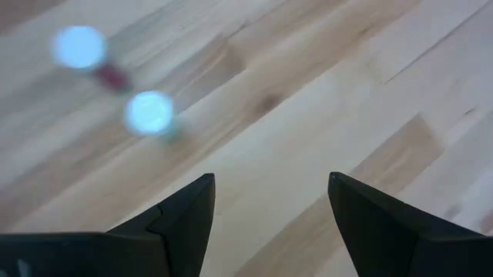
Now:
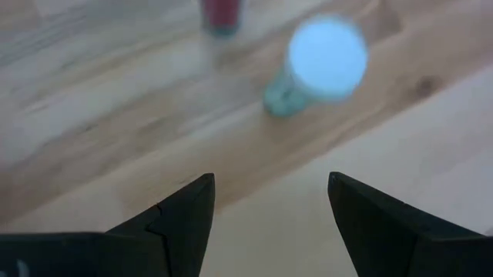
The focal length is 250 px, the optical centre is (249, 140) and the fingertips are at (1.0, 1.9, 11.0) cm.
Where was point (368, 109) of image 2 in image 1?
[230, 125]
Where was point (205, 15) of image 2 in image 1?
[104, 82]
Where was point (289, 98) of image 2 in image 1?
[172, 128]
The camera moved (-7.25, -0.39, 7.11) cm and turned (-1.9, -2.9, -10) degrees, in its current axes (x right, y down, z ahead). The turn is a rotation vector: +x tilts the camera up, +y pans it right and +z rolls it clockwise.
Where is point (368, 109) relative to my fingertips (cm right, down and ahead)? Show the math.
Same point in image 1: (230, 125)
Lens distortion: small
Corrected for the turn = (230, 125) rotated by (1.9, 2.9, 10) degrees = (246, 115)
Shift in x = 246 - 368 = -122 px
Pixels from centre = 246 - 249 = -3 px
Depth = (focal length * move right - pixels from centre * move ahead) / shift = (250 * (-7.25) - (-3) * 7.11) / (-122) = (-1812.5 - (-21.33)) / (-122) = -1791.17 / (-122) = 14.7 cm
Right of the camera = (x - centre x) * depth / focal length = (368 - 249) * 14.7 / 250 = 7.0 cm
Down from the camera = (y - centre y) * depth / focal length = (109 - 140) * 14.7 / 250 = -1.8 cm
From the fingertips = (right, down, depth) - fingertips = (7.0, -1.8, 14.7) - (1.0, 1.9, 11.0) = (6.0, -3.7, 3.7) cm
Is that point where the fingertips would close? no
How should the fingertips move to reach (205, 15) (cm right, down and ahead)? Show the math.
Same point in image 1: (104, 82)
Lens distortion: small
Corrected for the turn = (104, 82) rotated by (1.9, 2.9, 10) degrees = (132, 52)
Shift in x = 132 - 205 = -73 px
Pixels from centre = 132 - 249 = -117 px
Depth = (focal length * move right - pixels from centre * move ahead) / shift = (250 * (-7.25) - (-117) * 7.11) / (-73) = (-1812.5 - (-831.87)) / (-73) = -980.63 / (-73) = 13.4 cm
Right of the camera = (x - centre x) * depth / focal length = (205 - 249) * 13.4 / 250 = -2.4 cm
Down from the camera = (y - centre y) * depth / focal length = (15 - 140) * 13.4 / 250 = -6.7 cm
From the fingertips = (right, down, depth) - fingertips = (-2.4, -6.7, 13.4) - (1.0, 1.9, 11.0) = (-3.4, -8.6, 2.4) cm
Is that point where the fingertips would close? no
